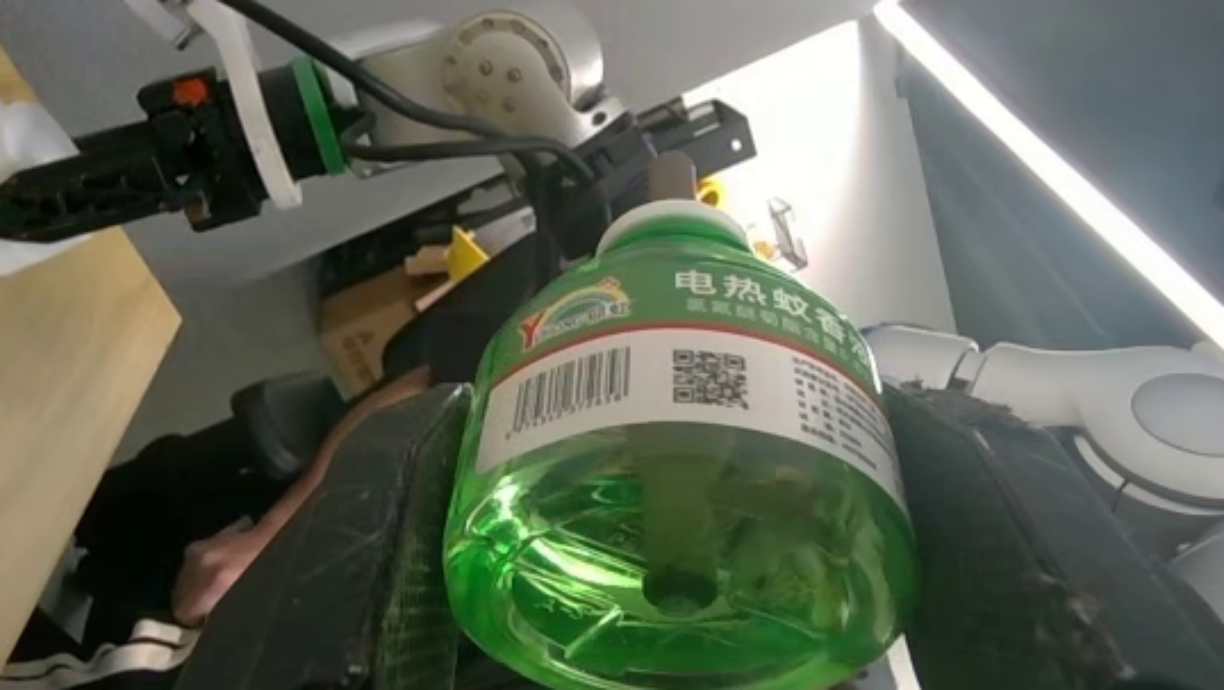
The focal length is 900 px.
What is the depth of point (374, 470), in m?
0.076
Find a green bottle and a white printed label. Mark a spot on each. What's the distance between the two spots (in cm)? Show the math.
Green bottle: pixel (681, 534), depth ≈ 7.5 cm
White printed label: pixel (667, 374), depth ≈ 7.3 cm
Difference in the image plane ≈ 1.3 cm
Depth difference = 7.5 − 7.3 = 0.2 cm
Straight-line distance = √(difference in the image plane² + depth difference²) = √(1.3² + 0.2²) = 1.3 cm
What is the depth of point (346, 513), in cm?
7.1
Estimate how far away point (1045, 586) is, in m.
0.062
